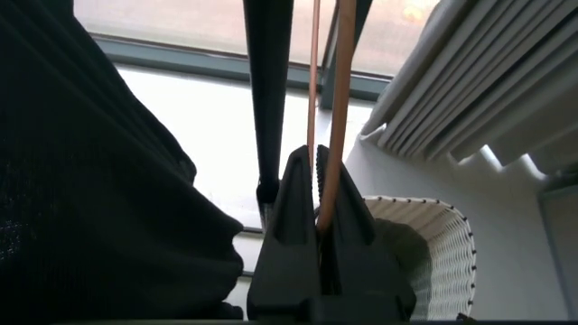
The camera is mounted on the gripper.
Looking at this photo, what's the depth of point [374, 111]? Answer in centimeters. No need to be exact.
124 centimetres
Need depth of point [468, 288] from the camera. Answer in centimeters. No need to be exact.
69 centimetres
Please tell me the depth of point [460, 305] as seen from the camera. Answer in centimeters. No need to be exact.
69 centimetres
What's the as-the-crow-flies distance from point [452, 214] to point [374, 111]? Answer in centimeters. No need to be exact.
58 centimetres
